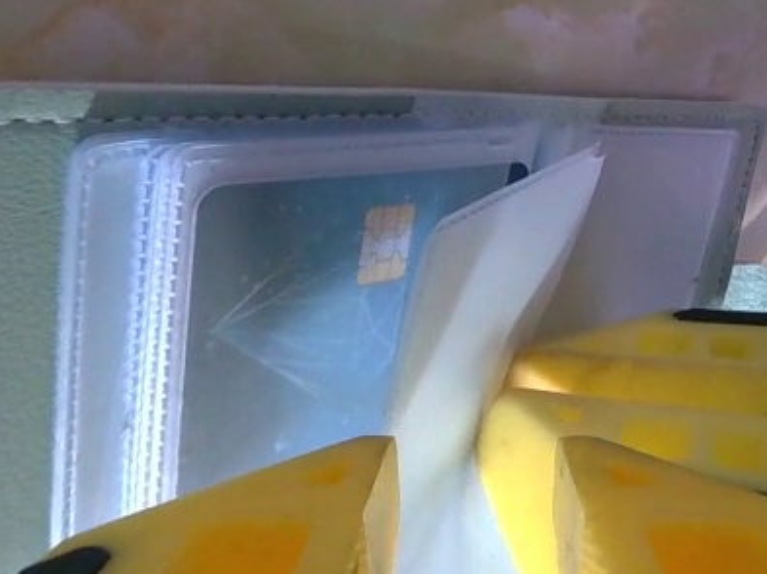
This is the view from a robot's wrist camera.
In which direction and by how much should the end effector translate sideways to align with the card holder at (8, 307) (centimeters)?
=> left: 4.7 centimeters
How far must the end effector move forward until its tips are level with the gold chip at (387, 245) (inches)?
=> 0.6 inches
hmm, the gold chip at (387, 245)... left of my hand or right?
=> left
